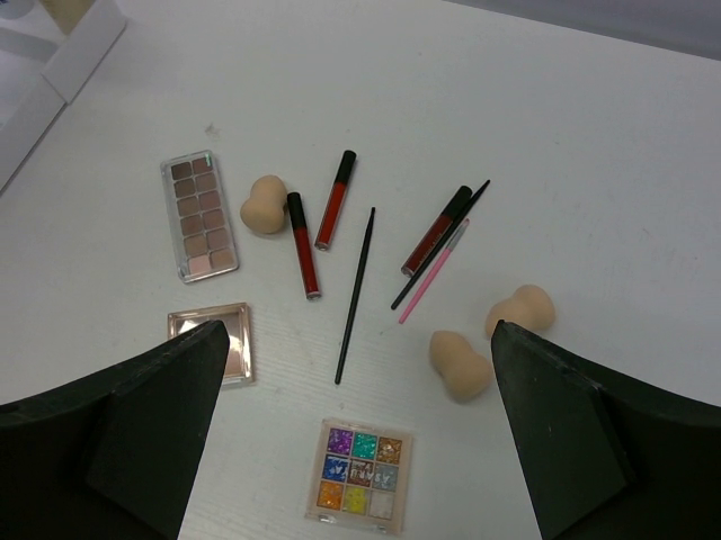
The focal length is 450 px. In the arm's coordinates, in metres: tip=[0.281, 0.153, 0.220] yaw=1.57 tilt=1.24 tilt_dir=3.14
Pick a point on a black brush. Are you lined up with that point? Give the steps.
Black brush: at (356, 295)
Where the gripper would land if lowered vertically: (362, 397)
Offset right in the image ≈ -0.004 m
Offset up in the image ≈ 0.085 m
Image right, in the arm's axes = (cos(yaw), sin(yaw)) = (cos(1.57), sin(1.57)) = (0.001, 1.000)
Image up, in the arm's axes = (-sin(yaw), cos(yaw)) = (-1.000, 0.001)
Move = offset right * image right + offset up * image up = -0.004 * (0.001, 1.000) + 0.085 * (-1.000, 0.001) = (-0.085, -0.004) m
Target = tip + move = (0.281, 0.153) + (-0.085, -0.004) = (0.196, 0.149) m
Distance to move = sqrt((-0.085)^2 + (-0.004)^2) = 0.085 m
Lined up (within 0.02 m)? 0.085 >= 0.02, so no
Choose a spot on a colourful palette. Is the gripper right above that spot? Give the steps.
Colourful palette: at (358, 476)
Where the gripper would land if lowered vertically: (362, 397)
Offset right in the image ≈ -0.003 m
Offset up in the image ≈ -0.058 m
Image right, in the arm's axes = (cos(yaw), sin(yaw)) = (cos(1.57), sin(1.57)) = (0.001, 1.000)
Image up, in the arm's axes = (-sin(yaw), cos(yaw)) = (-1.000, 0.001)
Move = offset right * image right + offset up * image up = -0.003 * (0.001, 1.000) + (-0.058) * (-1.000, 0.001) = (0.058, -0.003) m
Target = tip + move = (0.281, 0.153) + (0.058, -0.003) = (0.339, 0.150) m
Distance to move = sqrt(0.058^2 + (-0.003)^2) = 0.058 m
Lined up (within 0.02 m)? 0.058 >= 0.02, so no
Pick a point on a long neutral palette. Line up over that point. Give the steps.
Long neutral palette: at (201, 217)
Where the gripper would land if lowered vertically: (362, 397)
Offset right in the image ≈ -0.148 m
Offset up in the image ≈ 0.161 m
Image right, in the arm's axes = (cos(yaw), sin(yaw)) = (cos(1.57), sin(1.57)) = (0.001, 1.000)
Image up, in the arm's axes = (-sin(yaw), cos(yaw)) = (-1.000, 0.001)
Move = offset right * image right + offset up * image up = -0.148 * (0.001, 1.000) + 0.161 * (-1.000, 0.001) = (-0.161, -0.148) m
Target = tip + move = (0.281, 0.153) + (-0.161, -0.148) = (0.120, 0.005) m
Distance to move = sqrt((-0.161)^2 + (-0.148)^2) = 0.219 m
Already lined up (within 0.02 m)? 0.219 >= 0.02, so no
